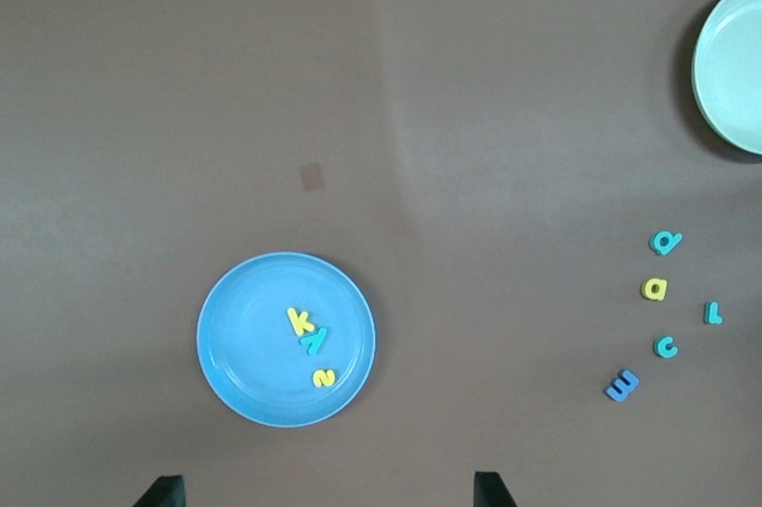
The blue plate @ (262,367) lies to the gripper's left.
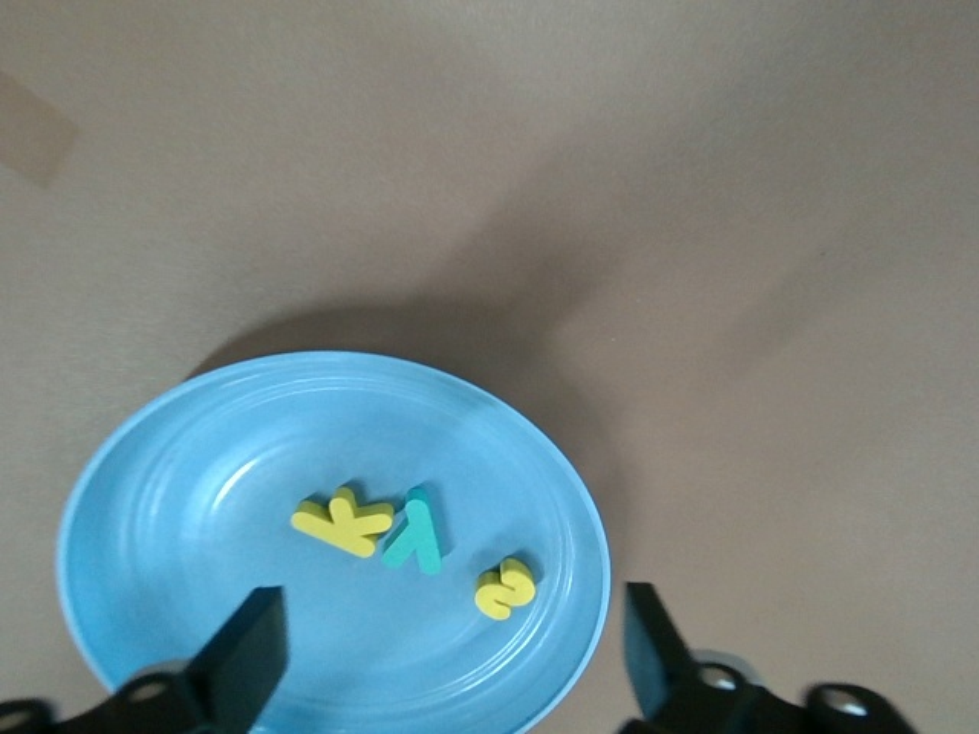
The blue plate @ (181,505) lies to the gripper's left.
